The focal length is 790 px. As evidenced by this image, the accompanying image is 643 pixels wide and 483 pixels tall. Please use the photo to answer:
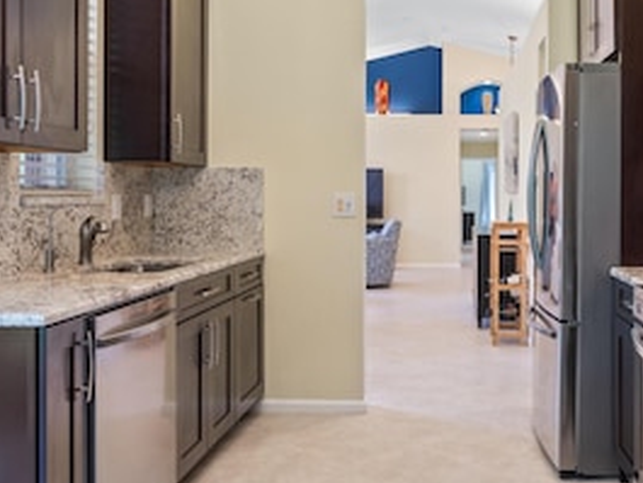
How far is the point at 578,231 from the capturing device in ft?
9.83

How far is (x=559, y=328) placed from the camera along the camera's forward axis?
3084 millimetres

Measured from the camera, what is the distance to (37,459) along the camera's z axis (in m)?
2.18

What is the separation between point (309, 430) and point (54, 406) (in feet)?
6.31

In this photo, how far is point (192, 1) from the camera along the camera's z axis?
13.1 feet

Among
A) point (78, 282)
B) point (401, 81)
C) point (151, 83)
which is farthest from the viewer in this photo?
point (401, 81)

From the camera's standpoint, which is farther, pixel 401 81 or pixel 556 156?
pixel 401 81

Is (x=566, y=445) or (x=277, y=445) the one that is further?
(x=277, y=445)

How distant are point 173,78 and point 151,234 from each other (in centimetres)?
90

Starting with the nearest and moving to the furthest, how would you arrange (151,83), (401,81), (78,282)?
(78,282) < (151,83) < (401,81)

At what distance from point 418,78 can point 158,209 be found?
9.91 meters

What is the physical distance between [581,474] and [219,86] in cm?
260

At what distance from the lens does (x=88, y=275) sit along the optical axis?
319cm

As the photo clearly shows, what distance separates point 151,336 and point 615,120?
1882mm

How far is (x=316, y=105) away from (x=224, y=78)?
1.66 feet

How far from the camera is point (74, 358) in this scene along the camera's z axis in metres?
2.29

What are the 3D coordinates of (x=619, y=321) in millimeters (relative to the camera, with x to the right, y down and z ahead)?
(1152, 312, 2928)

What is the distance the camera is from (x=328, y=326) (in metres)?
4.21

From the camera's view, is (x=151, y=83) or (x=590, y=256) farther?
(x=151, y=83)

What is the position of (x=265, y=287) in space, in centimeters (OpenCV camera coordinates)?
(-26, 23, 423)

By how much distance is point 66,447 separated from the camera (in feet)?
7.48

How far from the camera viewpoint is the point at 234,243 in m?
4.25

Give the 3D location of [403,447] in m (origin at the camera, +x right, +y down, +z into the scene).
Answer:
(0.39, 0.93, 3.65)
